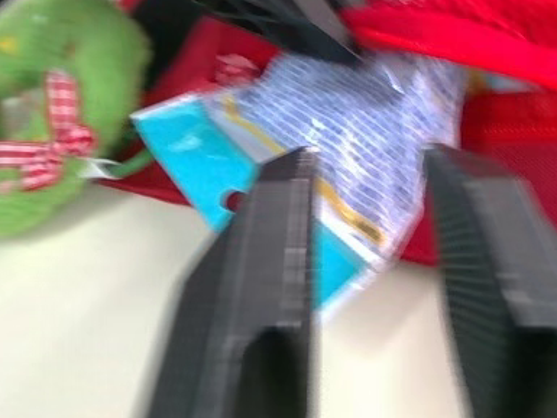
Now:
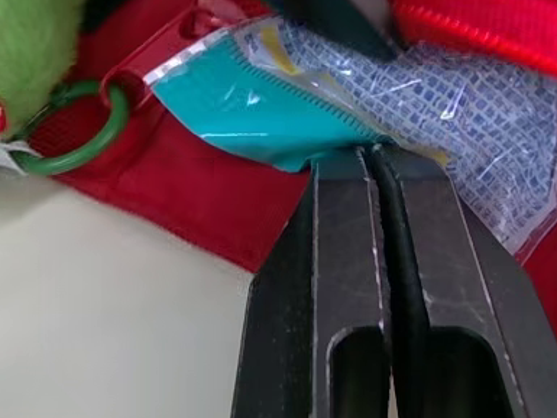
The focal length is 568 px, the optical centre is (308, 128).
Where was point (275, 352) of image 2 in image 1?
on the gripper
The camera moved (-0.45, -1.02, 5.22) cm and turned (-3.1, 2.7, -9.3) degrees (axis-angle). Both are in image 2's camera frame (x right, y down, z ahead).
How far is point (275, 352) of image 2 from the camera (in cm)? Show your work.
In image 1: it moves with the camera, so can't triangulate
Estimated depth ≈ 5.8 cm
